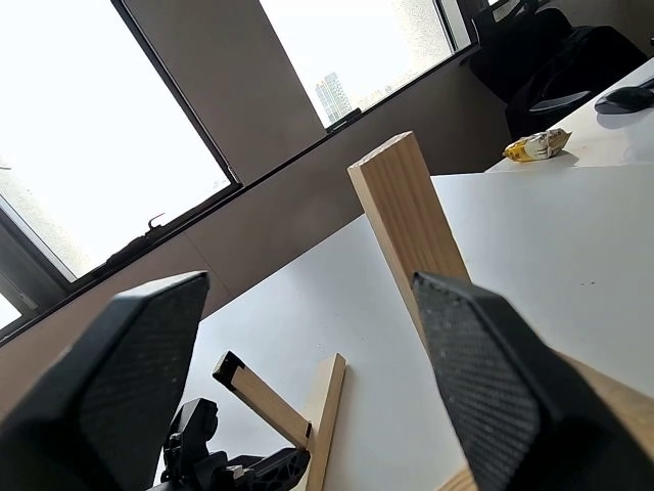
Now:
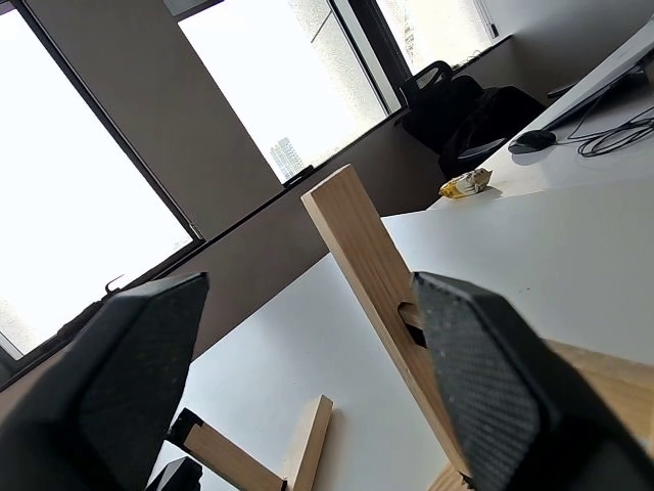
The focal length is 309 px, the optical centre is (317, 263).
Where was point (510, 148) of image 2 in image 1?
[597, 106]
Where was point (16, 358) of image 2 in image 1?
[71, 281]
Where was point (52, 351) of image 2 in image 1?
[101, 278]
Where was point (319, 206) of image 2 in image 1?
[367, 179]
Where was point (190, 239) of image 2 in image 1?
[228, 182]
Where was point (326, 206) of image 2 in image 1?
[375, 179]
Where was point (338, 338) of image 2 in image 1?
[368, 303]
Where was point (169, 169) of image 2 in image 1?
[211, 105]
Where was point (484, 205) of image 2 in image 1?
[555, 173]
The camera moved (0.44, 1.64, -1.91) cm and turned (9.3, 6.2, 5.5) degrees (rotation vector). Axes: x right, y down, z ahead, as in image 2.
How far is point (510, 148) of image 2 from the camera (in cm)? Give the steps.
In image 1: (597, 106)
Lens distortion: small
Without the rotation = (597, 106) rotated by (-9.3, -6.2, -5.5) degrees = (514, 154)
Disparity in y = 154 - 148 = 6 px, too small to triangulate
Depth by eye ≈ 73.7 cm
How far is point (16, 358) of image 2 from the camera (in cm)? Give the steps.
In image 1: (71, 281)
Lens distortion: small
Without the rotation = (71, 281) rotated by (-9.3, -6.2, -5.5) degrees = (8, 366)
Disparity in x = 8 - 16 = -8 px, too small to triangulate
Depth by eye ≈ 129.2 cm
